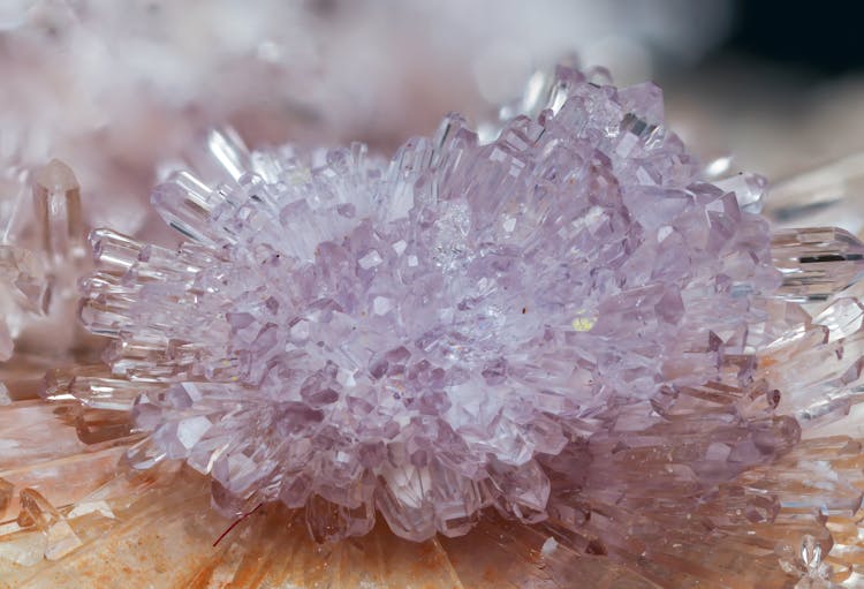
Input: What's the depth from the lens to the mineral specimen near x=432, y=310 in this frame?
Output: 4.4 cm
